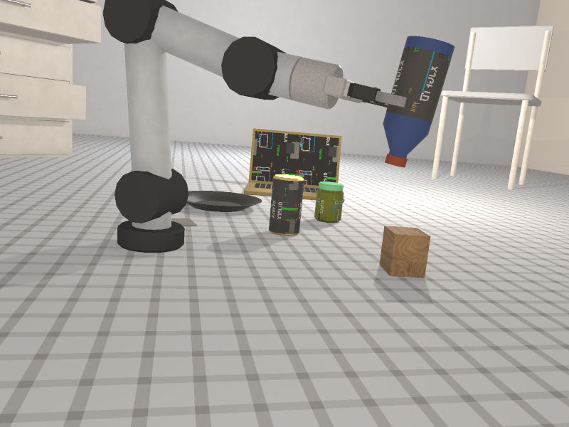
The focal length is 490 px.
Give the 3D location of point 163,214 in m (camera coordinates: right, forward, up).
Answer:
(-0.207, 0.840, -0.002)

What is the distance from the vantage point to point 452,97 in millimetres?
2529

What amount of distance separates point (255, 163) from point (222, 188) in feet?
0.632

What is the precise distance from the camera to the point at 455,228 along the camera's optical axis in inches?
49.94

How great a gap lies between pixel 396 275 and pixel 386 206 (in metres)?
0.749

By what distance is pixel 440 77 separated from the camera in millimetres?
662

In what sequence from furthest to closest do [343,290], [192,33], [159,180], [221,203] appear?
[221,203]
[159,180]
[192,33]
[343,290]

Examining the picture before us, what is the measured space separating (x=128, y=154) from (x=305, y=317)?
2.101 metres

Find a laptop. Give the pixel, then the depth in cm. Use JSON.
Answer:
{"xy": [292, 159], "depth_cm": 174.5}

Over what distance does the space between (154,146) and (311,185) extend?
3.213 ft

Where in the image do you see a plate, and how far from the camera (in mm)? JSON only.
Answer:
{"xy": [220, 201], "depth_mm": 1351}

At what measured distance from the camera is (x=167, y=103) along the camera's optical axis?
0.830 m

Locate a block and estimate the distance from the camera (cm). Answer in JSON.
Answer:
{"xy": [405, 251], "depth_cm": 80.1}

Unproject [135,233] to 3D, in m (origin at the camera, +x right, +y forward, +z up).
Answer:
(-0.247, 0.812, -0.032)

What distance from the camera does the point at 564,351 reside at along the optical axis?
0.570 metres

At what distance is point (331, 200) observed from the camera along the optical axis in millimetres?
1186

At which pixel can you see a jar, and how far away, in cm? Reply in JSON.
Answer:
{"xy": [328, 202], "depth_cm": 118.7}

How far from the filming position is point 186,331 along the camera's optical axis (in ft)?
1.760

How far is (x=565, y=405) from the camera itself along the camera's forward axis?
0.453 m

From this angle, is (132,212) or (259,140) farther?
(259,140)

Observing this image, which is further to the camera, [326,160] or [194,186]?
[326,160]
